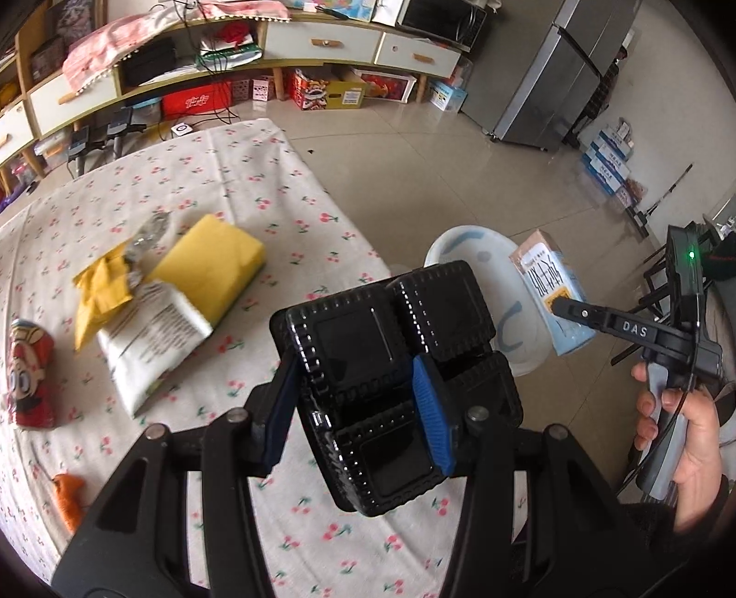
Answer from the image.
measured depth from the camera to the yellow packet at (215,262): 17.9 centimetres.
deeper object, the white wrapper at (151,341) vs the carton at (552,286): The carton.
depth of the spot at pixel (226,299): 17.8 centimetres.
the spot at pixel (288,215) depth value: 25.8 centimetres.
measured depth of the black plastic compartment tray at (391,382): 11.8 centimetres.
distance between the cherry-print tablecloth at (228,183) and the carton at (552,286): 34.1 centimetres.
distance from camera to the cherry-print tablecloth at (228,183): 25.2 centimetres.
